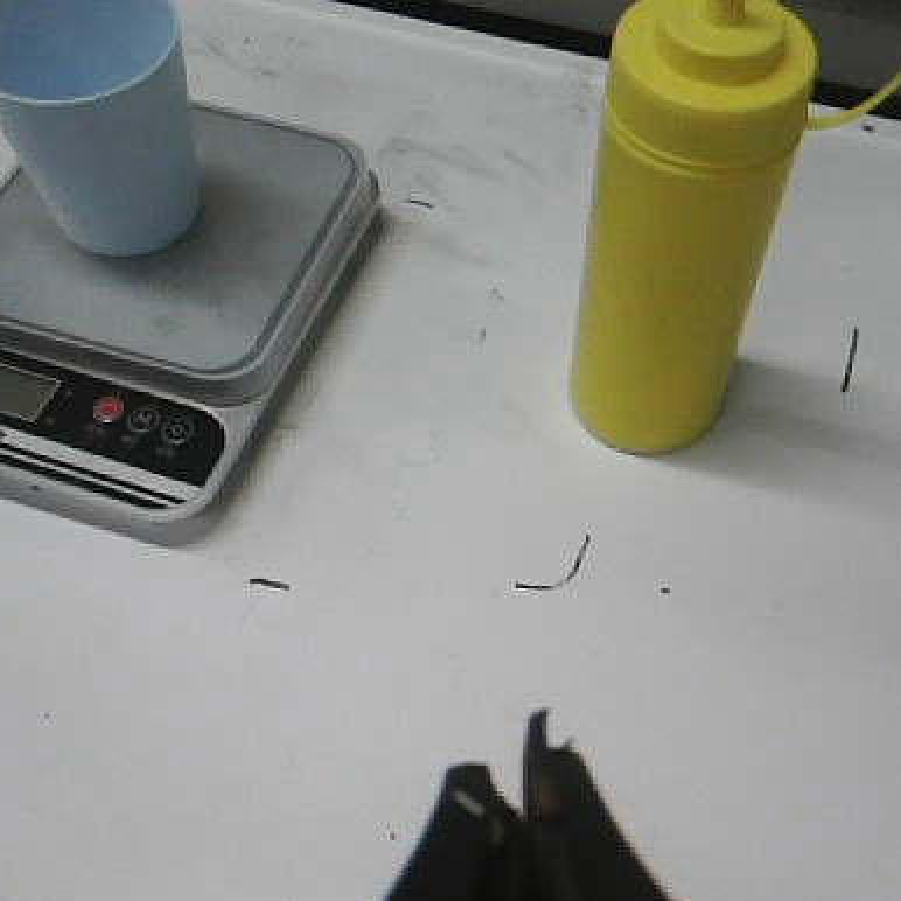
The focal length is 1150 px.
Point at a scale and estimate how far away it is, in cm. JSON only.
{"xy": [134, 306], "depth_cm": 45.0}
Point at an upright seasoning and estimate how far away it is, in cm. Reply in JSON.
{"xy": [685, 234], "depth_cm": 36.3}
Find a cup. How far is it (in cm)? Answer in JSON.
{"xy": [87, 120], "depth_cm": 39.3}
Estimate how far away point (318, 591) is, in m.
0.425
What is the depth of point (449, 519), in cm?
44.5
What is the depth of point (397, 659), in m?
0.412
